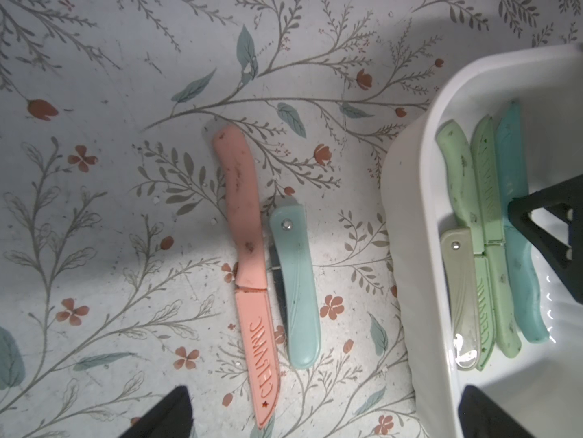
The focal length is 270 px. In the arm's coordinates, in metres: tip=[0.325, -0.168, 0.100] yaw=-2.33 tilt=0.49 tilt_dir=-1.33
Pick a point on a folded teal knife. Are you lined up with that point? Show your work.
Folded teal knife: pixel (298, 288)
Spot straight below the gripper: (290, 325)
Gap right in the image ≈ 0.004 m
Gap up in the image ≈ 0.022 m
Image right, in the arm's axes = (cos(yaw), sin(yaw)) = (cos(-2.33), sin(-2.33)) = (-0.688, -0.725)
Image up, in the arm's axes = (-sin(yaw), cos(yaw)) = (0.725, -0.688)
Move = gap right · image right + gap up · image up = 0.004 · (-0.688, -0.725) + 0.022 · (0.725, -0.688) = (0.013, -0.018) m
Goal = tip + move = (0.325, -0.168) + (0.013, -0.018) = (0.338, -0.186) m
Length of the move = √(0.013² + (-0.018)²) = 0.022 m
Lined up (within 0.02 m)? 0.022 ≥ 0.02, so no
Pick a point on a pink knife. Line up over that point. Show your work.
Pink knife: pixel (244, 220)
Spot straight below the gripper: (290, 325)
Gap right in the image ≈ -0.026 m
Gap up in the image ≈ 0.059 m
Image right, in the arm's axes = (cos(yaw), sin(yaw)) = (cos(-2.33), sin(-2.33)) = (-0.688, -0.725)
Image up, in the arm's axes = (-sin(yaw), cos(yaw)) = (0.725, -0.688)
Move = gap right · image right + gap up · image up = -0.026 · (-0.688, -0.725) + 0.059 · (0.725, -0.688) = (0.061, -0.022) m
Goal = tip + move = (0.325, -0.168) + (0.061, -0.022) = (0.386, -0.190) m
Length of the move = √(0.061² + (-0.022)²) = 0.065 m
Lined up before the move (within 0.02 m)? 0.065 ≥ 0.02, so no
